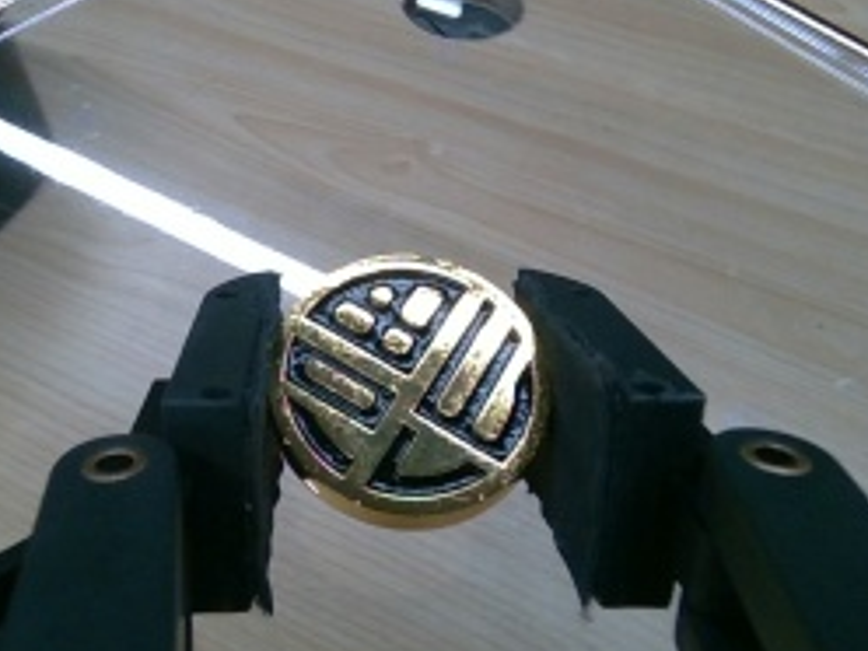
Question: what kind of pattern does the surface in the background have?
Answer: Wood grain

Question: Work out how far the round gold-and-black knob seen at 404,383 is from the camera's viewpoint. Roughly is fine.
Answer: 3 inches

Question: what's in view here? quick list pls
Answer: A round gold-and-black object, two black gripper fingers, a wood-grain surface and a dark round shape at the top edge.

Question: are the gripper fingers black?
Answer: Yes, both fingers are black.

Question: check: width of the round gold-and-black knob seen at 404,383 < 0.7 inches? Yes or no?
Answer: no

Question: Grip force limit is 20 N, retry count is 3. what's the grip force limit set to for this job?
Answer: 20 N

